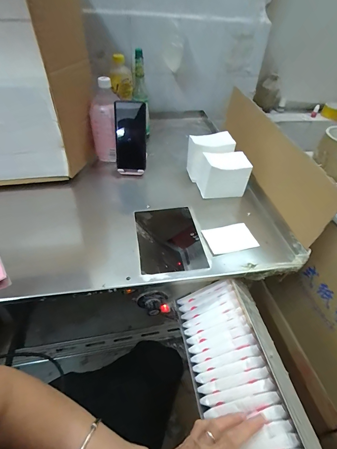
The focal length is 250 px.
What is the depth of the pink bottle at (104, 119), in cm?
66.2
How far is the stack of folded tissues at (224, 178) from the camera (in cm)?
60.3
